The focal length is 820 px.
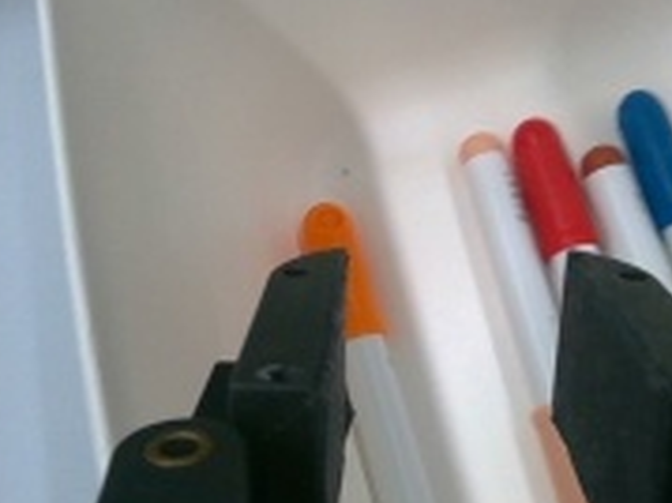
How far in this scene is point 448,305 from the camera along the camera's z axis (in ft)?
0.84

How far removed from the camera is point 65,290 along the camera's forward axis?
0.29m

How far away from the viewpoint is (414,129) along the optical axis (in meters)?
0.27

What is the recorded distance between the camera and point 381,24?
0.25m

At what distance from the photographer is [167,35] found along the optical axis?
0.626 ft

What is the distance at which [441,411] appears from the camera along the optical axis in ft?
0.81

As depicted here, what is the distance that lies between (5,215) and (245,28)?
13.4cm

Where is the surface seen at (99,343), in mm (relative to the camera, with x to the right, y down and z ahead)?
(-34, 13, 118)

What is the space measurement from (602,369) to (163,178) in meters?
0.11

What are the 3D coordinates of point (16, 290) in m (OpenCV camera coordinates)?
(-0.112, 0.014, 0.293)

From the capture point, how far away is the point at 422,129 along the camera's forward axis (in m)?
0.27

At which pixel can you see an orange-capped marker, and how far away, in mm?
[388, 433], 230 mm

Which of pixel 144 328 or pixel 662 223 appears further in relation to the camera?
pixel 662 223

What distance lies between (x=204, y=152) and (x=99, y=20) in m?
0.05

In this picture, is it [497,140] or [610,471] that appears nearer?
[610,471]

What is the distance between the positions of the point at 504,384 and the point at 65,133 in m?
0.16

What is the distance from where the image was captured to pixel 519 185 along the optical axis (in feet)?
0.82

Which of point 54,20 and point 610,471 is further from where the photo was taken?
point 54,20
